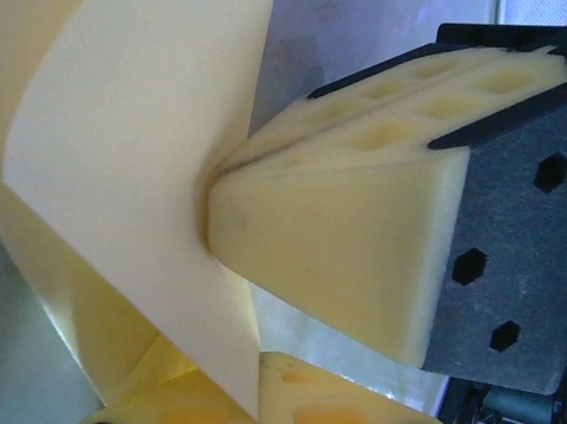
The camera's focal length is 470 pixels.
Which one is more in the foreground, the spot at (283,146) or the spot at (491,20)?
The spot at (283,146)

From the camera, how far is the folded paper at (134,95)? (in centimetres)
~6.3 cm

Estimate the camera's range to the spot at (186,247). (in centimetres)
~7.5 cm

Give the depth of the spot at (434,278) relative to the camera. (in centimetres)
~6.8 cm

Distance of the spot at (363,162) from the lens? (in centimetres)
~6.7 cm

